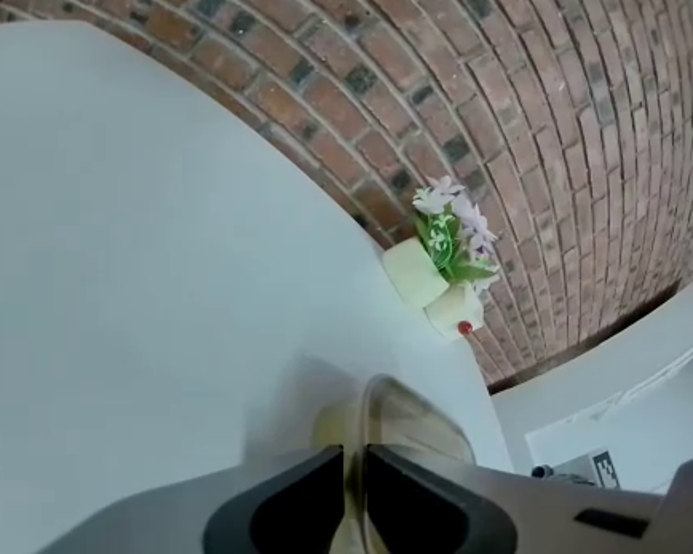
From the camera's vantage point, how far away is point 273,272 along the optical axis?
20.6 centimetres

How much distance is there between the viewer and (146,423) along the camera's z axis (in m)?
0.075

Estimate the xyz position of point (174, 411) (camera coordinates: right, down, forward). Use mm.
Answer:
(-82, 59, 88)

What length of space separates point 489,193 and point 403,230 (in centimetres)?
19.5

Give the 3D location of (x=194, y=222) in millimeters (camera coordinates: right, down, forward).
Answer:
(-114, -45, 169)

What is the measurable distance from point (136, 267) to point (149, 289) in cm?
1.6

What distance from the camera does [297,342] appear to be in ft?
0.584

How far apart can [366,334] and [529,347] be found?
961 mm

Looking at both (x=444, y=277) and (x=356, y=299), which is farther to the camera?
(x=444, y=277)

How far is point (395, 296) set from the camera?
0.394m

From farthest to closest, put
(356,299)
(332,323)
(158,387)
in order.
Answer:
1. (356,299)
2. (332,323)
3. (158,387)

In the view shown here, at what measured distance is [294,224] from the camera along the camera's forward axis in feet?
0.921

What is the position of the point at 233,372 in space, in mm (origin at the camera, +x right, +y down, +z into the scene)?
(-66, 53, 124)

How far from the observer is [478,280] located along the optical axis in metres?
0.379

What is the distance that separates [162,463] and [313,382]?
0.111 meters

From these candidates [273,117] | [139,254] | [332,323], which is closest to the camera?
[139,254]

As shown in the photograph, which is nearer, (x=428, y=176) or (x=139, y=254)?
(x=139, y=254)

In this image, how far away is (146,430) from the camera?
0.241ft

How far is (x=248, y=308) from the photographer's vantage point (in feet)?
0.532

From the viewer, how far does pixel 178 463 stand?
73mm

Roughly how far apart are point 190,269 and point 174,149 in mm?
143

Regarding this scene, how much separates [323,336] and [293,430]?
9.0cm

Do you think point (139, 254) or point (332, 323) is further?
point (332, 323)
